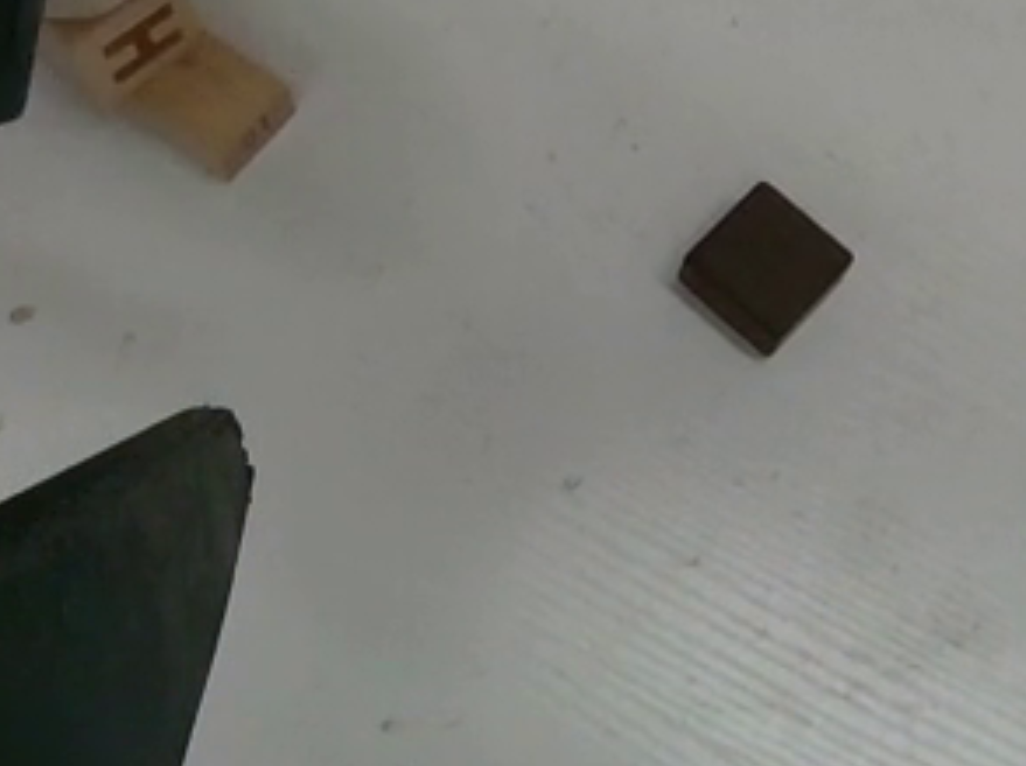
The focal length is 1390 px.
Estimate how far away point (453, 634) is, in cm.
29.4
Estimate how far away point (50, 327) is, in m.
0.309
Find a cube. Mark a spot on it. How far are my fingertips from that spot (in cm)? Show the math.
Where the fingertips would meet: pixel (641, 430), depth ≈ 14.9 cm
Cube: pixel (761, 267), depth ≈ 32.4 cm
Ahead = object depth − fingertip depth = 32.4 − 14.9 = 17.5 cm
Right of the fingertips ≈ 2.2 cm
Down from the fingertips ≈ -1.5 cm
Distance = √(ahead² + right² + down²) = √(17.5² + 2.2² + (-1.5)²) = 17.7 cm
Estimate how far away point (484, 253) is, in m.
0.331
